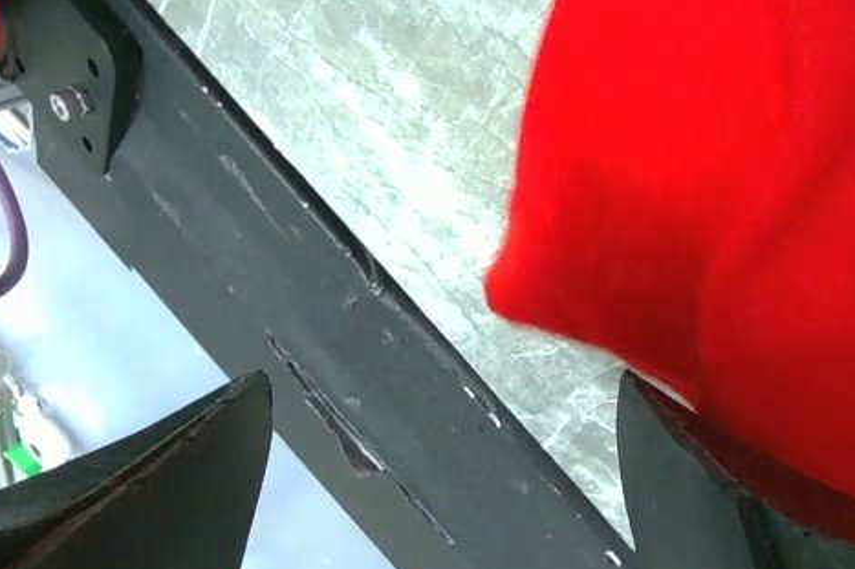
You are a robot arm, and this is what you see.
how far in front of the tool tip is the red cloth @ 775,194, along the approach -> approx. 1.0 centimeters
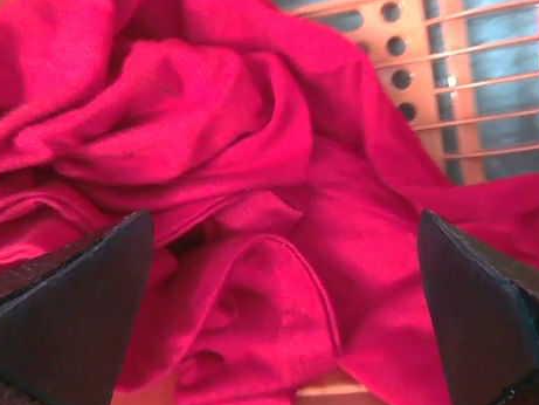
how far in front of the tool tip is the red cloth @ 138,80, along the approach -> approx. 4.7 centimeters
